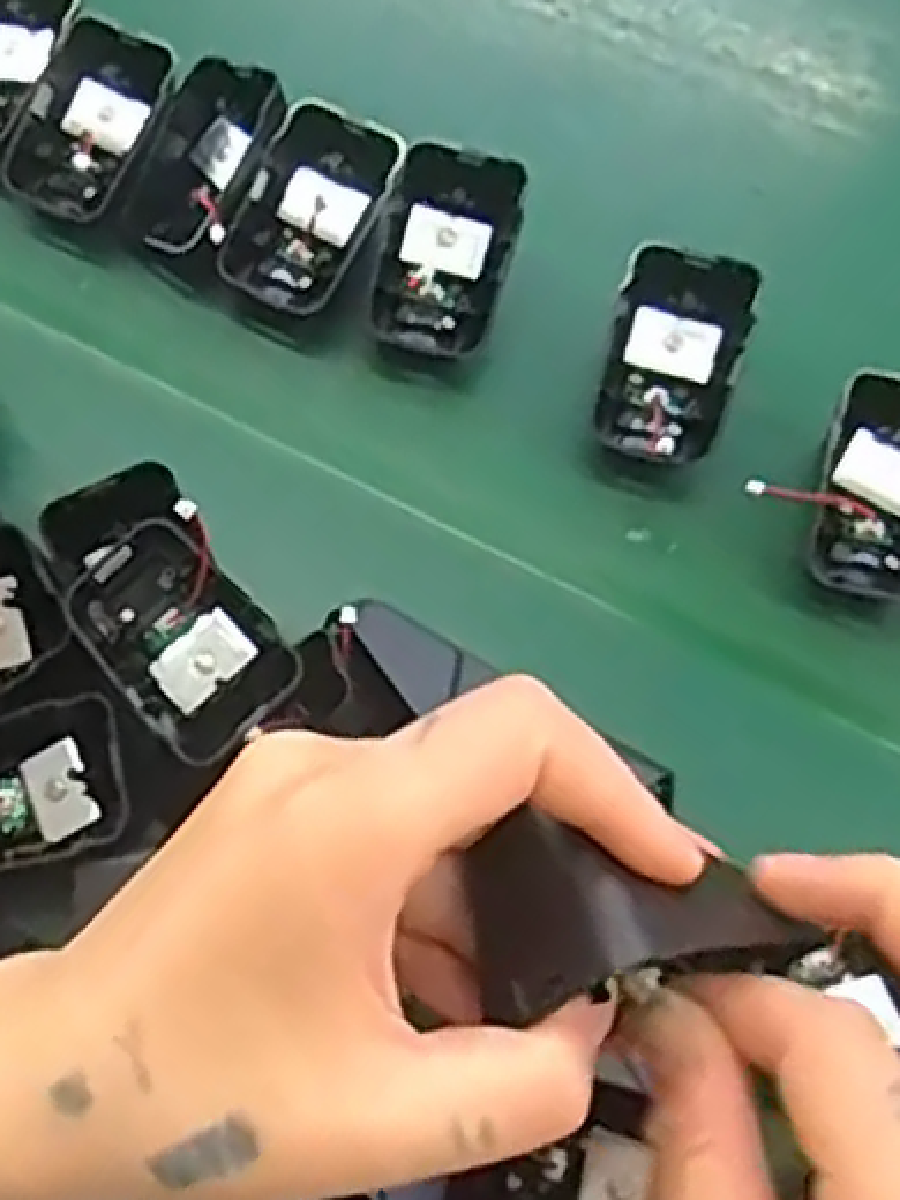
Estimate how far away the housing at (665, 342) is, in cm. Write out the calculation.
Endpoints: (696, 252), (649, 464)
Physical span ≈ 7.2 cm
Apparent span = √((696 - 649)² + (464 - 252)²) = 217 px
Focal length ≈ 1330 px
Depth = focal length × physical span / apparent span = 1330 × 7.2 / 217 = 44.1 cm
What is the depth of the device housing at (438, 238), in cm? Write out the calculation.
Endpoints: (470, 150), (421, 356)
Physical span ≈ 7.3 cm
Apparent span = √((470 - 421)² + (356 - 150)²) = 212 px
Depth = focal length × physical span / apparent span = 1330 × 7.3 / 212 = 45.8 cm
